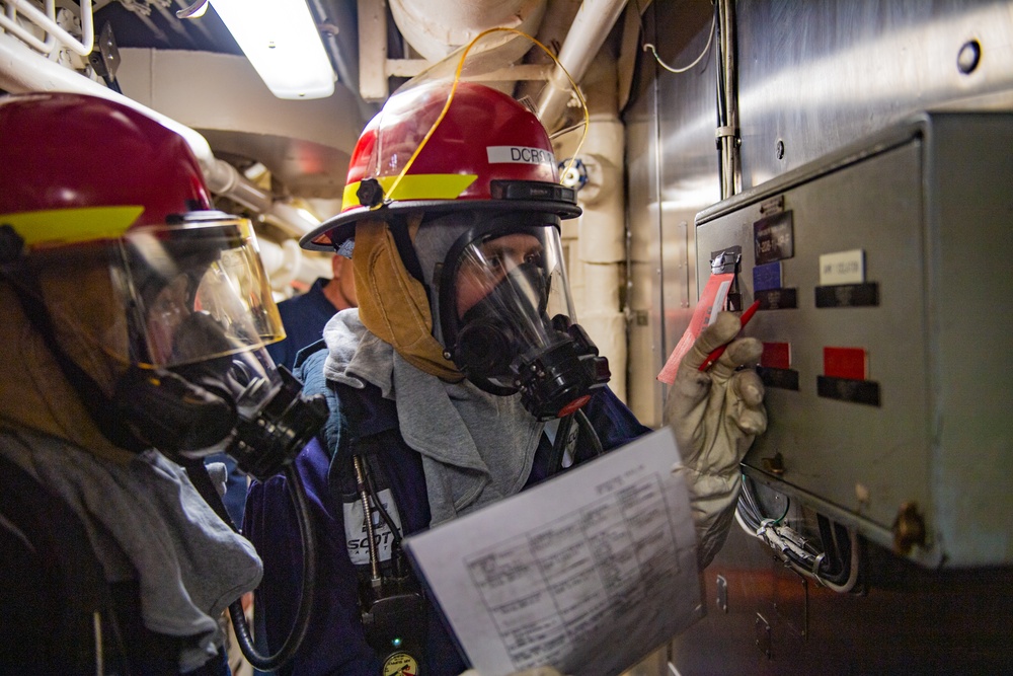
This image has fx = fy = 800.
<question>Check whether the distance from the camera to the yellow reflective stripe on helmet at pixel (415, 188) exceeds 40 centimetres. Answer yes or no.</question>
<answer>Yes</answer>
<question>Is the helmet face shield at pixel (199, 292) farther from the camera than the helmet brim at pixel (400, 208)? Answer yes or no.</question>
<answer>No</answer>
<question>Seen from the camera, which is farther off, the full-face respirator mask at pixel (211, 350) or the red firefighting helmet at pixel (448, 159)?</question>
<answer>red firefighting helmet</answer>
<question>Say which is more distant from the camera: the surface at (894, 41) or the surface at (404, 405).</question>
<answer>surface at (404, 405)</answer>
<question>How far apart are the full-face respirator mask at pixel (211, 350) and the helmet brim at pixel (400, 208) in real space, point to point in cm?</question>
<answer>25.0</answer>
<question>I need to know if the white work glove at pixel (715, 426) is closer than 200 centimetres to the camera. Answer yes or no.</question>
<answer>Yes</answer>
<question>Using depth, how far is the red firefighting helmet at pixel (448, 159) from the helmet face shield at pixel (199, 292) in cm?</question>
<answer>29.7</answer>
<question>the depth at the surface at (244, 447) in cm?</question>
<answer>70.0</answer>
